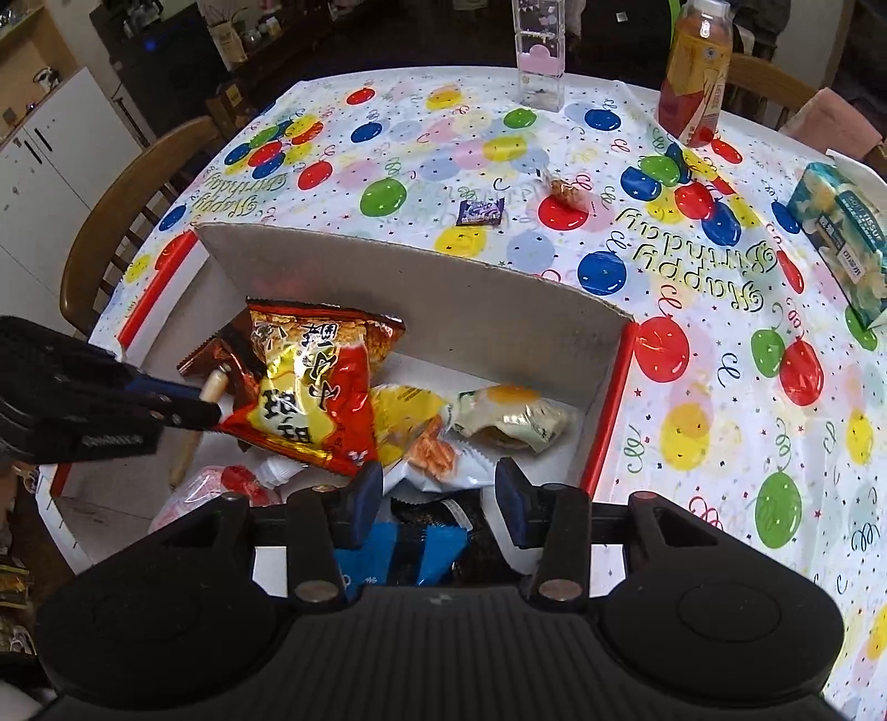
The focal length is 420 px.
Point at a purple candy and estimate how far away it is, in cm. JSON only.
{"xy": [480, 211], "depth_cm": 33.6}
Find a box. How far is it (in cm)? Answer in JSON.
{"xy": [416, 300], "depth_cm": 22.5}
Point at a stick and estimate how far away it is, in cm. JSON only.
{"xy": [214, 386], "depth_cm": 23.8}
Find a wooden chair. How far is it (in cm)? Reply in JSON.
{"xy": [111, 222], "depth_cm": 49.5}
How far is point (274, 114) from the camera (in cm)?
50.7
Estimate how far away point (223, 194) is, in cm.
42.6
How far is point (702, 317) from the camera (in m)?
0.269
